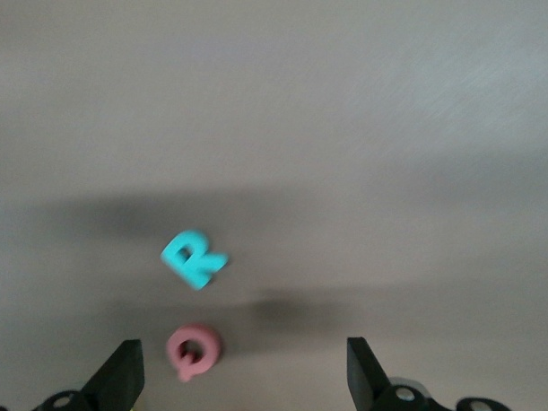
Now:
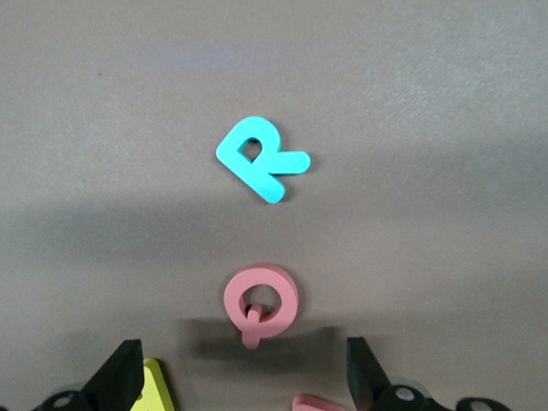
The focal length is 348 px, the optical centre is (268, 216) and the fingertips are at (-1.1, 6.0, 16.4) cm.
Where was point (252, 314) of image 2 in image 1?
[186, 358]
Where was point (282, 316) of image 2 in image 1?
[207, 360]
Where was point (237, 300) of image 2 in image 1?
[175, 349]
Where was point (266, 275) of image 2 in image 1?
[196, 333]
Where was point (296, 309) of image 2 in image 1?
[215, 356]
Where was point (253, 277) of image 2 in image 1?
[187, 334]
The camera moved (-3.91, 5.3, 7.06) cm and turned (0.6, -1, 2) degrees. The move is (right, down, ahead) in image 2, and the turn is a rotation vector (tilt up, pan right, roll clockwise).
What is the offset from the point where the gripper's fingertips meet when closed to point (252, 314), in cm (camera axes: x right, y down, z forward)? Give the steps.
Match in image 1: (186, 358)
Lens distortion: small
Without the rotation = (186, 358) rotated by (-0.6, 1, -2) degrees = (197, 364)
Parallax in x = 197 - 252 = -55 px
Pixels from centre = 197 - 268 = -71 px
Depth = (focal length * move right - pixels from centre * move ahead) / parallax = (348 * (-3.91) - (-71) * 7.06) / (-55) = (-1360.68 - (-501.26)) / (-55) = -859.42 / (-55) = 15.6 cm
Right of the camera = (x - centre x) * depth / focal length = (252 - 268) * 15.6 / 348 = -0.7 cm
Down from the camera = (y - centre y) * depth / focal length = (314 - 216) * 15.6 / 348 = 4.4 cm
Offset = (right, down, depth) - fingertips = (-0.7, 4.4, 15.6) - (-1.1, 6.0, 16.4) = (0.4, -1.6, -0.8) cm
Would the fingertips close on that exact spot? maybe
